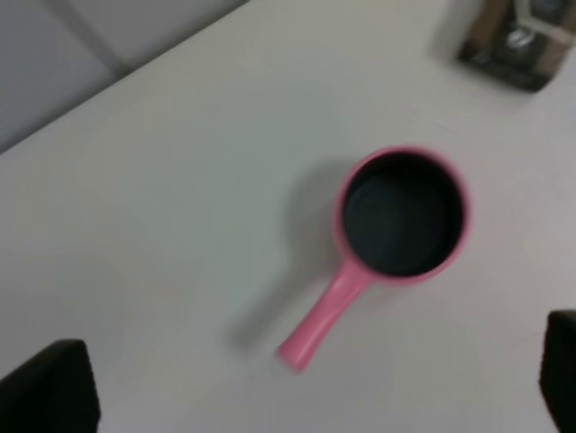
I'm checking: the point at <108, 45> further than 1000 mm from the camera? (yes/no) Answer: No.
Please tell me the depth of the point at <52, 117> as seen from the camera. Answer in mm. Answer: The depth is 466 mm.
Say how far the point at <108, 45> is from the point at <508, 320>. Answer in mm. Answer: 361 mm or so.
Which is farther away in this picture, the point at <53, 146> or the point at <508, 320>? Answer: The point at <53, 146> is the farther one.
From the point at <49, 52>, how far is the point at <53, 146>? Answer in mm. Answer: Estimated: 86 mm.
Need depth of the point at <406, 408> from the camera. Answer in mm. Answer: It's 391 mm away.
